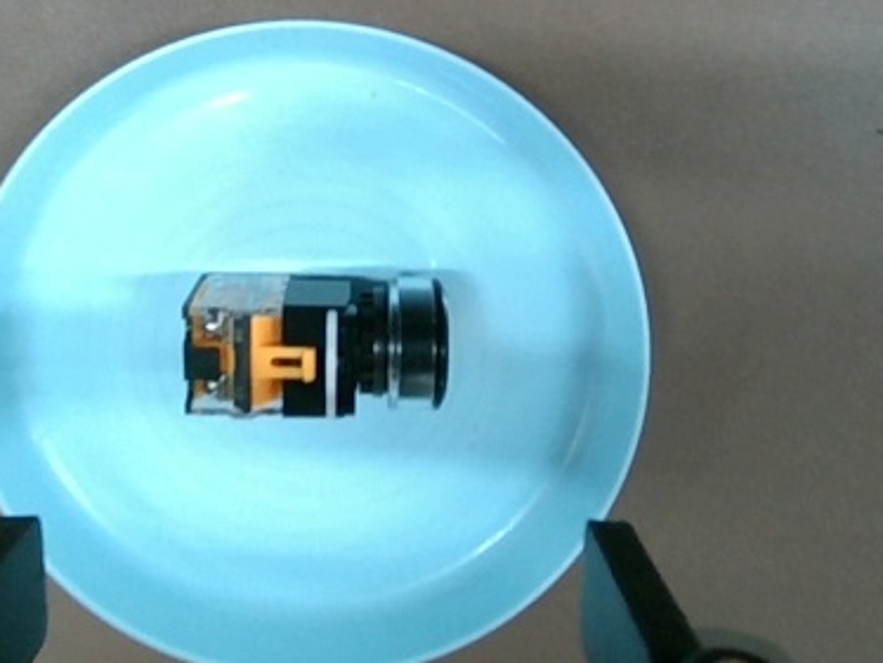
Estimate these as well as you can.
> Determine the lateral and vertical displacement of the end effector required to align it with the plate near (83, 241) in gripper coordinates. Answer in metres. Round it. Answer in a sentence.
The gripper should go 0.07 metres to the left and 0.05 metres up.
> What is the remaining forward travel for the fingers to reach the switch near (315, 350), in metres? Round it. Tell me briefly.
About 0.06 metres along the axis.
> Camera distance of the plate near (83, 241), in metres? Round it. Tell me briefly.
About 0.25 metres.
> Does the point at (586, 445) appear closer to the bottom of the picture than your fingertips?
No.
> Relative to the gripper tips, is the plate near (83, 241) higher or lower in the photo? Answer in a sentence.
The plate near (83, 241) is higher in the photo.
